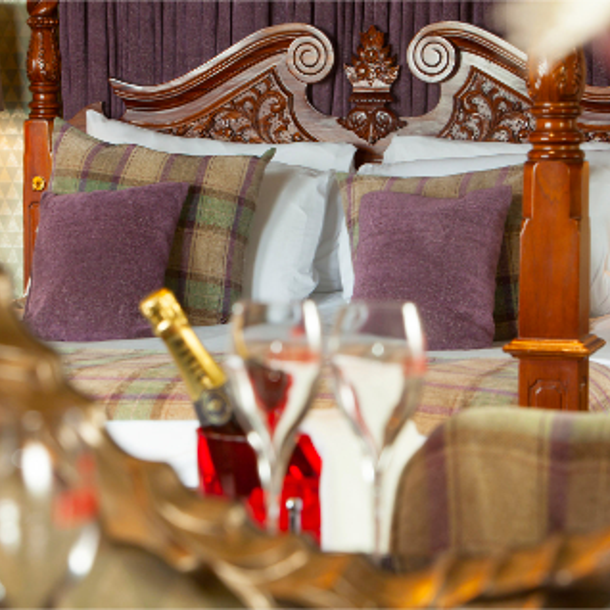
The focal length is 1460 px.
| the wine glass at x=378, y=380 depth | 1.3 meters. |
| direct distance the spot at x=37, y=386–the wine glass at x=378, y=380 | 0.3 meters. |
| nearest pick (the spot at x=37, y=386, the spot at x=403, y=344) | The spot at x=37, y=386. |
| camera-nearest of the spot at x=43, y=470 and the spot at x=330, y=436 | The spot at x=43, y=470. |
